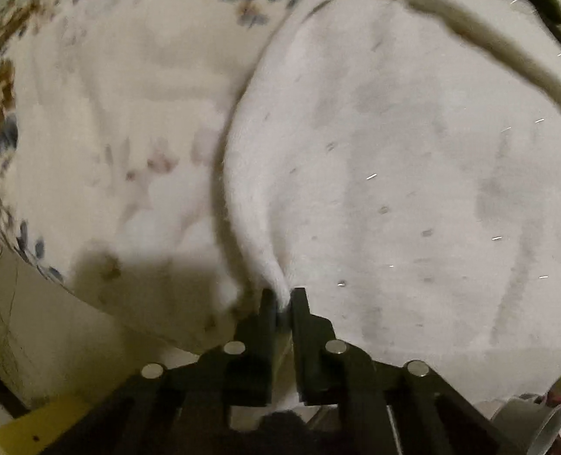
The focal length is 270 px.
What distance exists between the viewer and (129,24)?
0.392ft

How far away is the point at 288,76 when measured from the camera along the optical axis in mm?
133

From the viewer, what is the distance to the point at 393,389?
0.065 metres

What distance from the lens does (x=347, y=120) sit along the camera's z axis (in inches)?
5.53

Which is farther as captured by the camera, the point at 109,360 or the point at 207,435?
the point at 109,360

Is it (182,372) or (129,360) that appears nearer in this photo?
(182,372)

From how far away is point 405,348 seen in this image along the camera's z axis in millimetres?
139

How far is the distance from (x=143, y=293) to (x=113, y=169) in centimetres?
7.7

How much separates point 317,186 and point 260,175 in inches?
1.24

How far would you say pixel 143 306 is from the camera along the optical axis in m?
0.140

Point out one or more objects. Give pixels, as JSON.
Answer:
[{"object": "yellow board", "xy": [40, 430]}, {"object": "white cup", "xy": [539, 430]}, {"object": "white garment", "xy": [430, 174]}]

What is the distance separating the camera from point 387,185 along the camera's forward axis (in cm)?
14.1

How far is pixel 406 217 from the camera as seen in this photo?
14.1 cm

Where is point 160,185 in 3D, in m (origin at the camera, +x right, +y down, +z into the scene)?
(-0.067, -0.023, 0.137)

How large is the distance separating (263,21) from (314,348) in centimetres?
17.5

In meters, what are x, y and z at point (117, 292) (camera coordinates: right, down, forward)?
(-0.101, 0.040, 0.139)

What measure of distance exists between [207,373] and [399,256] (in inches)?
4.62
